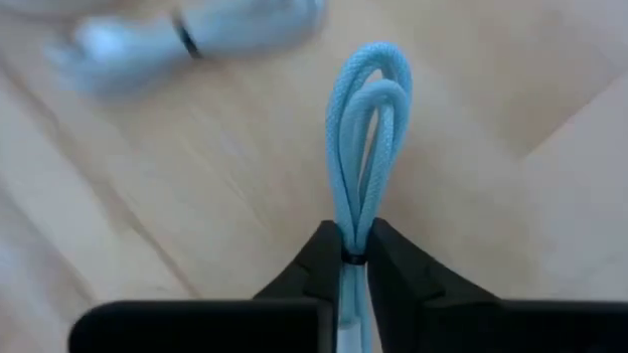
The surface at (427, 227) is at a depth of 0.127 m.
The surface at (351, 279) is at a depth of 0.100 m.
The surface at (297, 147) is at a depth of 0.136 m.
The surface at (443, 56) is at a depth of 0.122 m.
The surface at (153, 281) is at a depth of 0.156 m.
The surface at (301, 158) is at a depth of 0.136 m.
